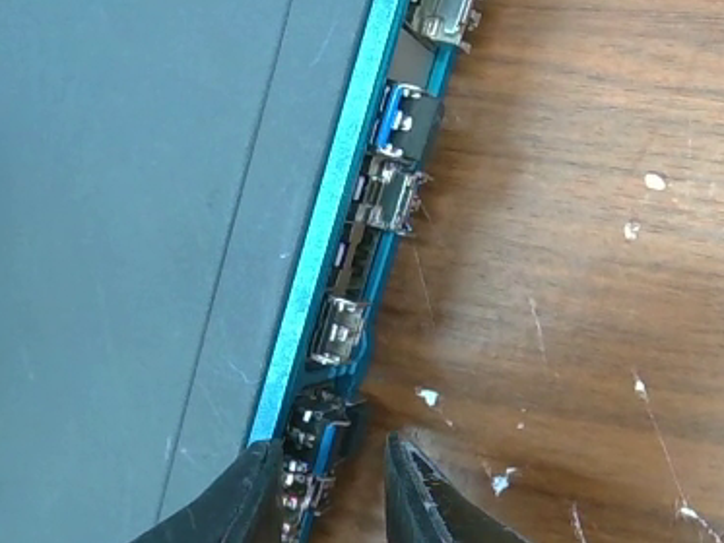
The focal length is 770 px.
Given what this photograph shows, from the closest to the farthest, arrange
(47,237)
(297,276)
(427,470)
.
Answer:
(427,470) → (297,276) → (47,237)

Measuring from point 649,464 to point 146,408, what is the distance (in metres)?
0.107

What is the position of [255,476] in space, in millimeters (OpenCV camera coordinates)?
(-17, 32, 116)

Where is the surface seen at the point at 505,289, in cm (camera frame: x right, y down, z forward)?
(3.2, 0.4, 17.2)

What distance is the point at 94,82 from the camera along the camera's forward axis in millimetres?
164

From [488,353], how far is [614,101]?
59 millimetres

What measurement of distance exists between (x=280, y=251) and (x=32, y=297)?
6.6 centimetres

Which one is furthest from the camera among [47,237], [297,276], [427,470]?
[47,237]

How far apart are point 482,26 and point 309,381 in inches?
3.40

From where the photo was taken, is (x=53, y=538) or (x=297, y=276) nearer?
(x=297, y=276)

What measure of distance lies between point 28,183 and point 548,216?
0.376 feet

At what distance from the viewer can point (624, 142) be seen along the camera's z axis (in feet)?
0.534

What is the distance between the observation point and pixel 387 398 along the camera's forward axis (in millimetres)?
182

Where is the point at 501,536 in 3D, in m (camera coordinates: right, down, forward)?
(0.017, 0.033, 0.092)

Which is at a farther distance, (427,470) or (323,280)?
(323,280)

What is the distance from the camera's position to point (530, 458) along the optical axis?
0.169m

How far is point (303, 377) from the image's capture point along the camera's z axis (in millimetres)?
153

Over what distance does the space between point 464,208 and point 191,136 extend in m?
0.062

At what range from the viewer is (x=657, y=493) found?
0.518 feet

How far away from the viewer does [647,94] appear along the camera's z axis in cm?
16.1

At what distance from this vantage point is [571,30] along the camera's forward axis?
0.167m

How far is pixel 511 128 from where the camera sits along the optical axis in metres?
0.172
